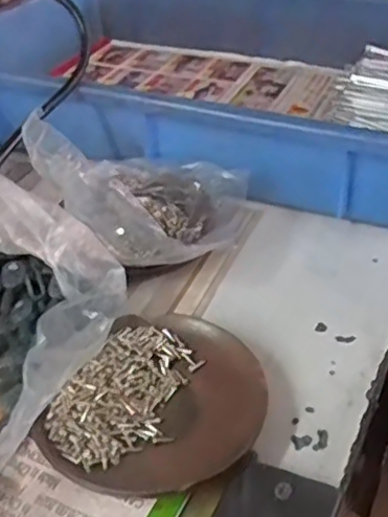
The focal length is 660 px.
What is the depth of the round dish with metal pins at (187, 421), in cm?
33.1
